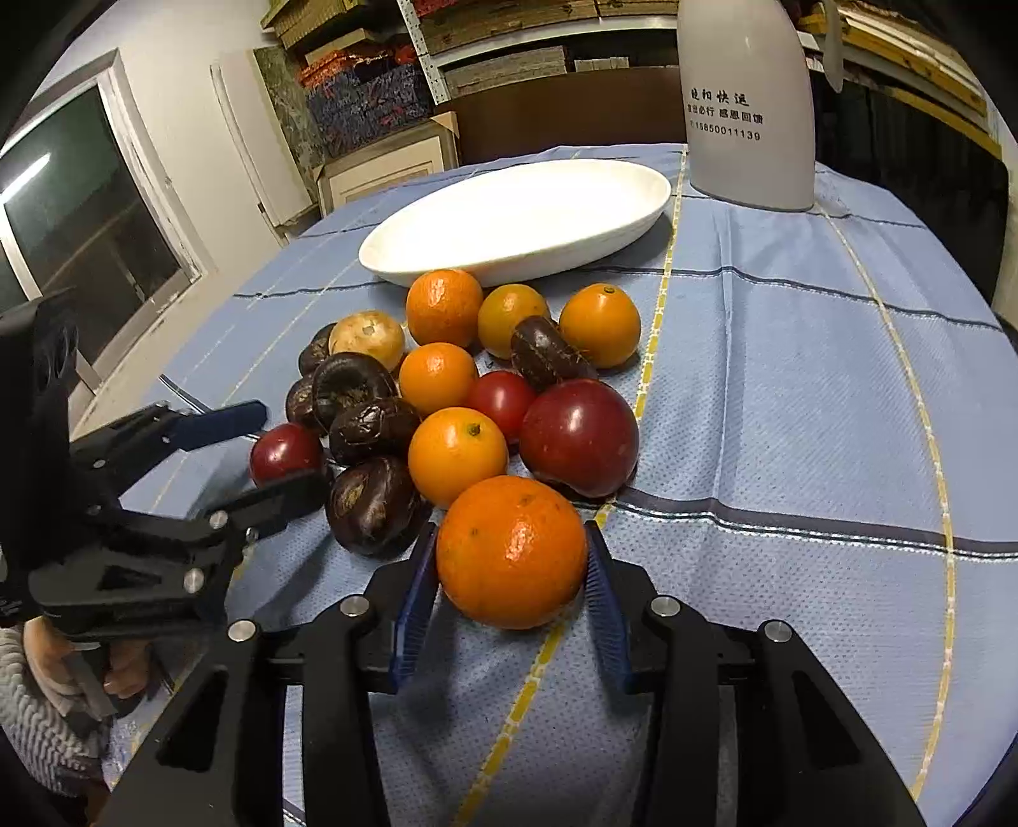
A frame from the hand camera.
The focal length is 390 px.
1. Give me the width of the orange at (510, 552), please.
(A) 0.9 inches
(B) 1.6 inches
B
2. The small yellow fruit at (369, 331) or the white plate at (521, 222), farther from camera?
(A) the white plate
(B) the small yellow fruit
A
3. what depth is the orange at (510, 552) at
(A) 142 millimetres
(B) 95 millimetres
B
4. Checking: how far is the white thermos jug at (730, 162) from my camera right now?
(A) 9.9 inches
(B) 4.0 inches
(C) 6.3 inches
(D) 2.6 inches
A
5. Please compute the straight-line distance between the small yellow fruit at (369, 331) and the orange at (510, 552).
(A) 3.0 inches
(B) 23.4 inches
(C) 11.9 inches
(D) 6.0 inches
D
